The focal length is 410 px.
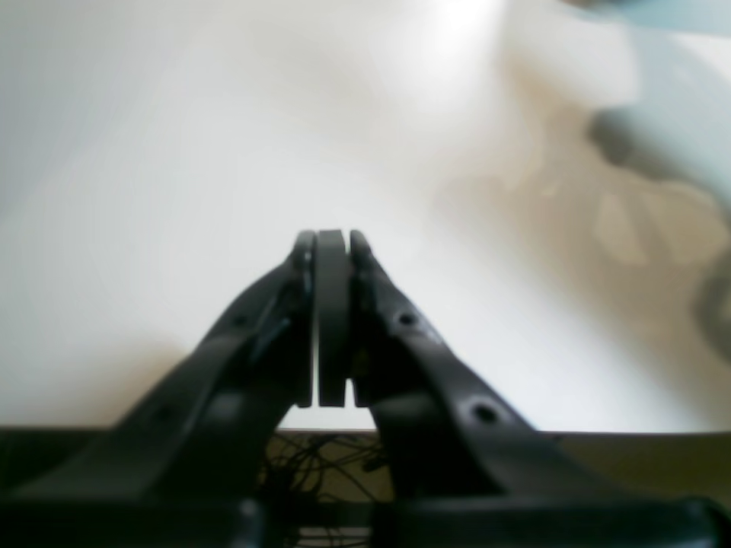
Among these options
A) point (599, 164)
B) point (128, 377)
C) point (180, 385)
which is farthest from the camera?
point (599, 164)

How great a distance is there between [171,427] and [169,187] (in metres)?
0.188

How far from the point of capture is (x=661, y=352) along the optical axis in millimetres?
201

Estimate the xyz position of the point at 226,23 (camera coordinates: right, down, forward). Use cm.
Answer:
(-9.7, -17.3, 28.0)

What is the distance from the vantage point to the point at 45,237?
7.66 inches

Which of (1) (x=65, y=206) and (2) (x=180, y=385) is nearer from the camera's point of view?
(2) (x=180, y=385)

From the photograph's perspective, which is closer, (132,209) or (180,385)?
(180,385)

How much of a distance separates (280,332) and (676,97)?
0.315 metres

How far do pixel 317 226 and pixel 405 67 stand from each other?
0.136m

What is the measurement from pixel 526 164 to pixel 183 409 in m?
0.233

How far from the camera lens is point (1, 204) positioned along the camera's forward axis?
201 millimetres

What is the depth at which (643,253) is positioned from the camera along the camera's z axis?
22.5cm

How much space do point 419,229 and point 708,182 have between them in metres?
0.174

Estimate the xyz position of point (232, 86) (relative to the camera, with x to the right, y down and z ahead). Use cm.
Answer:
(-8.3, -11.7, 25.3)

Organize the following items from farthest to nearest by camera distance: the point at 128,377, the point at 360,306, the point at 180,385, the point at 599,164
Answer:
the point at 599,164 > the point at 128,377 > the point at 360,306 > the point at 180,385

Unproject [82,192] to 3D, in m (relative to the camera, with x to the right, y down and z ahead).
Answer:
(-0.152, -0.044, 0.209)

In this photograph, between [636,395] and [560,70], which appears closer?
[636,395]

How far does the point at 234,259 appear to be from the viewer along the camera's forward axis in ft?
0.649

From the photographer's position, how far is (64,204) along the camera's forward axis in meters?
0.205

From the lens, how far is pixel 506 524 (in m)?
0.041

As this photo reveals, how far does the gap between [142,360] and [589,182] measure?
0.249 m

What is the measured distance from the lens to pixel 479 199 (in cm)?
22.9

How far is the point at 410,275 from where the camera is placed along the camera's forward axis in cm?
20.4
